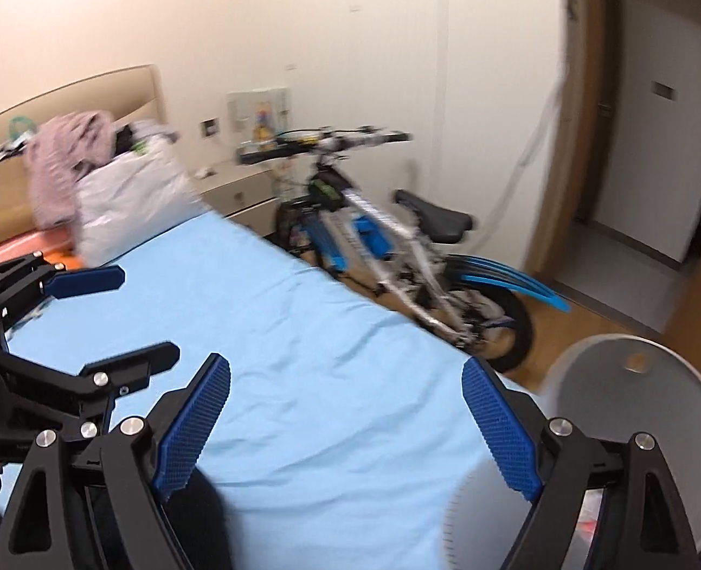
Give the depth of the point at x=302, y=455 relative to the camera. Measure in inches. 17.3 inches.
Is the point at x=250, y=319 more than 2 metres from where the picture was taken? No.
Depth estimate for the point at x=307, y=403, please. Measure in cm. 51.8 centimetres.
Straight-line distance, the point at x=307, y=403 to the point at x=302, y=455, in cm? 9.6 centimetres.
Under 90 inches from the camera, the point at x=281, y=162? Yes.
